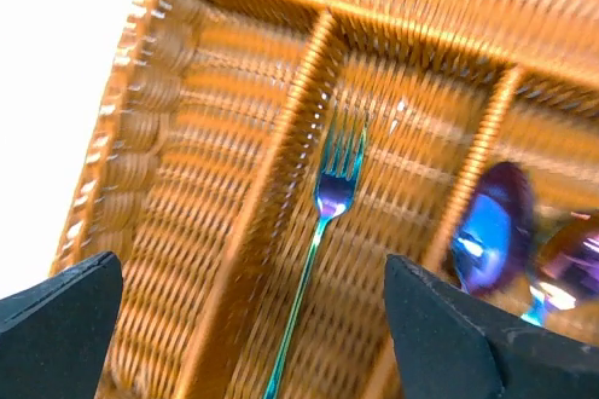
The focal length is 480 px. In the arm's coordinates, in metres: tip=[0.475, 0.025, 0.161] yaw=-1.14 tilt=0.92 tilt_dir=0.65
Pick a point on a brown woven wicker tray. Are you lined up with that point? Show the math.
Brown woven wicker tray: at (524, 86)
Going straight down, the gripper lands at: (320, 242)
Gap right in the picture ≈ 0.099 m
Gap up in the picture ≈ 0.073 m
Picture right, in the arm's axes = (cos(yaw), sin(yaw)) = (cos(-1.14), sin(-1.14)) = (0.418, -0.909)
Picture up, in the arm's axes = (-sin(yaw), cos(yaw)) = (0.909, 0.418)
Move = gap right × picture right + gap up × picture up = 0.099 × (0.418, -0.909) + 0.073 × (0.909, 0.418) = (0.108, -0.059) m
New position = tip + move = (0.475, 0.025) + (0.108, -0.059) = (0.583, -0.034) m
Length of the move = √(0.108² + (-0.059)²) = 0.123 m
Lined up (within 0.02 m)? 0.123 ≥ 0.02, so no
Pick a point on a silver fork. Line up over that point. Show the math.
Silver fork: at (333, 188)
Going straight down, the gripper lands at: (320, 242)
Gap right in the picture ≈ 0.008 m
Gap up in the picture ≈ 0.030 m
Picture right, in the arm's axes = (cos(yaw), sin(yaw)) = (cos(-1.14), sin(-1.14)) = (0.418, -0.909)
Picture up, in the arm's axes = (-sin(yaw), cos(yaw)) = (0.909, 0.418)
Move = gap right × picture right + gap up × picture up = 0.008 × (0.418, -0.909) + 0.030 × (0.909, 0.418) = (0.031, 0.005) m
New position = tip + move = (0.475, 0.025) + (0.031, 0.005) = (0.506, 0.030) m
Length of the move = √(0.031² + 0.005²) = 0.031 m
Lined up before the move (within 0.02 m)? 0.031 ≥ 0.02, so no
